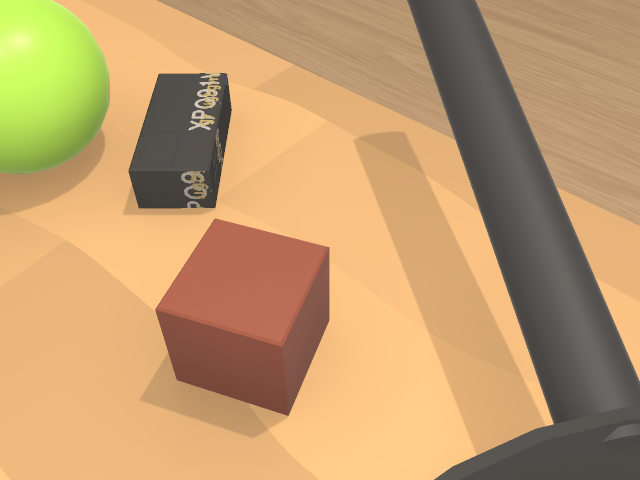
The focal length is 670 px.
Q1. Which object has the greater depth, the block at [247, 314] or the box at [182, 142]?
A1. The box

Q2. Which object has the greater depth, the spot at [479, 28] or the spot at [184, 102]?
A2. The spot at [184, 102]

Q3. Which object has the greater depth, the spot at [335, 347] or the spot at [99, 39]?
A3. The spot at [99, 39]

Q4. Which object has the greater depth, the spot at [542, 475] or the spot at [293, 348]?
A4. The spot at [293, 348]

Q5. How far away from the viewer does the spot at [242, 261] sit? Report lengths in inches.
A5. 7.5 inches

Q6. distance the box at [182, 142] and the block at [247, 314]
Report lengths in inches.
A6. 4.0 inches

